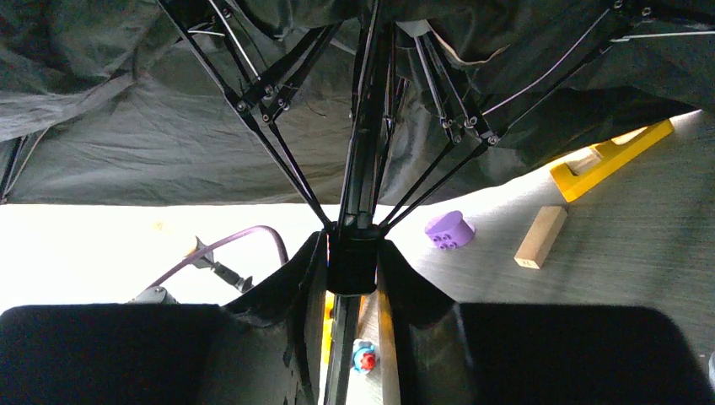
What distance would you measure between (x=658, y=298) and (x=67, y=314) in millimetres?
362

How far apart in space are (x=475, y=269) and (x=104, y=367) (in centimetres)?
44.4

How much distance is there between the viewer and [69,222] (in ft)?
2.191

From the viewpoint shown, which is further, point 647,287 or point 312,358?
point 647,287

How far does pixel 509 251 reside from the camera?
0.421m

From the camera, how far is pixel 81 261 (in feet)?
2.213

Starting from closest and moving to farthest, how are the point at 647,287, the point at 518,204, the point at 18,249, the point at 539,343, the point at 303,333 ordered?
1. the point at 539,343
2. the point at 303,333
3. the point at 647,287
4. the point at 518,204
5. the point at 18,249

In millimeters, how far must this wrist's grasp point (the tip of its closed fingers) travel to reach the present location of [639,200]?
341

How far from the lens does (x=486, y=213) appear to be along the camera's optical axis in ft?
1.639

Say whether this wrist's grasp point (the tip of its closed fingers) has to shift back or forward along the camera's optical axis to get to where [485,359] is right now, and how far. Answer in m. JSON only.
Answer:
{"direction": "back", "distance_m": 0.115}

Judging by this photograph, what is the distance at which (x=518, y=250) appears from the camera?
0.414 m

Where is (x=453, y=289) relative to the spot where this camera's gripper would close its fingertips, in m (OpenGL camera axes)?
(0.116, -0.087, -0.291)

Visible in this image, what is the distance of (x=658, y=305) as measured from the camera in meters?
0.276

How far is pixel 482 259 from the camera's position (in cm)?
44.1

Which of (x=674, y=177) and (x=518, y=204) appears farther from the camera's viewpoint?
(x=518, y=204)

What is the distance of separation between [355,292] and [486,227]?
1.261 feet

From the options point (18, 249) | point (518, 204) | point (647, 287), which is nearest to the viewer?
point (647, 287)

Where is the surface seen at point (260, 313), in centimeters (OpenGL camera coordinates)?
(-2.0, -2.2, -7.3)

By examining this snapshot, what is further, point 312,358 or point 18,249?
point 18,249

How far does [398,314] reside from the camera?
7.7 cm

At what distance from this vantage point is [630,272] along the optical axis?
308 millimetres

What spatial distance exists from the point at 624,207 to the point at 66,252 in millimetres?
863

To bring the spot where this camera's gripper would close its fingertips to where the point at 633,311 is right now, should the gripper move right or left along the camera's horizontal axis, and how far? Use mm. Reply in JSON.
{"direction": "right", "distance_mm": 29}

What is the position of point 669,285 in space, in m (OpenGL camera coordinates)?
(0.241, -0.064, -0.281)

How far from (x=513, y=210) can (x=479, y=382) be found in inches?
18.51

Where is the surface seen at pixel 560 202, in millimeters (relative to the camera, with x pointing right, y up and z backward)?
(233, 1, -420)

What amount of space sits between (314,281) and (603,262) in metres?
0.328
